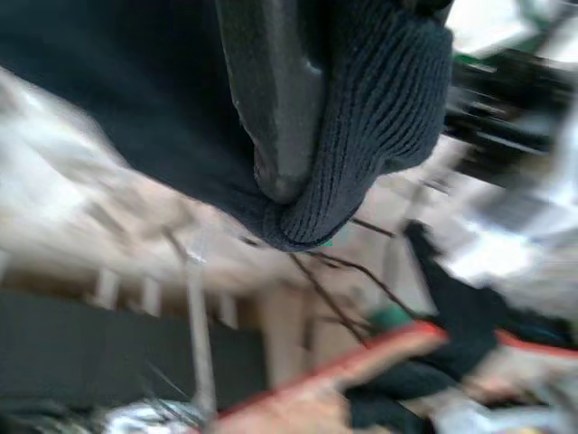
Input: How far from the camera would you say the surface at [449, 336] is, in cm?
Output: approximately 65.1 centimetres
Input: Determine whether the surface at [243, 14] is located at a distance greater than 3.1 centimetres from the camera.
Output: yes
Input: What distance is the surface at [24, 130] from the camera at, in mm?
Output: approximately 940 millimetres
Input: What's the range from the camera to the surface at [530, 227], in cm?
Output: approximately 18.9 centimetres
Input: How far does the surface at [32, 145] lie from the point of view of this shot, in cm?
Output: approximately 97.4 centimetres
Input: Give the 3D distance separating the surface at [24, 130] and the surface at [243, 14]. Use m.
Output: approximately 1.130 metres
